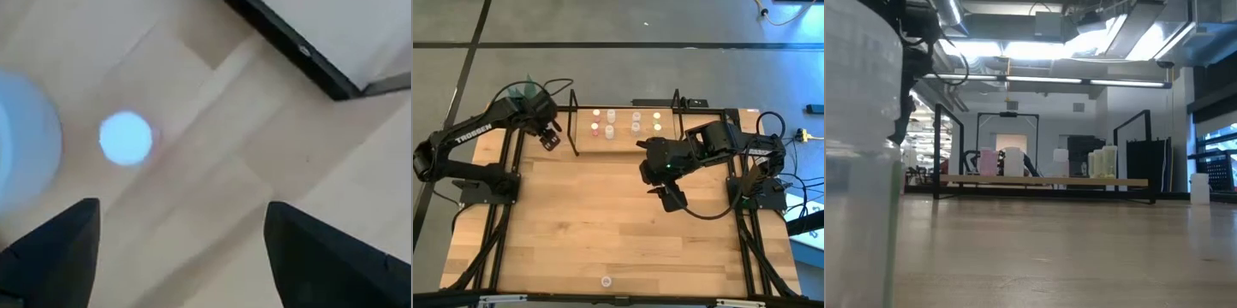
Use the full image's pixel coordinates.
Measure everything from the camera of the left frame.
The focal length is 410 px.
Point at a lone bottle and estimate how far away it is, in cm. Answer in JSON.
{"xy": [124, 135], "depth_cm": 20.6}
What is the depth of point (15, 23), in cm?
27.9
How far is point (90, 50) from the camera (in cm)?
27.2
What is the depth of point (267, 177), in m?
0.259
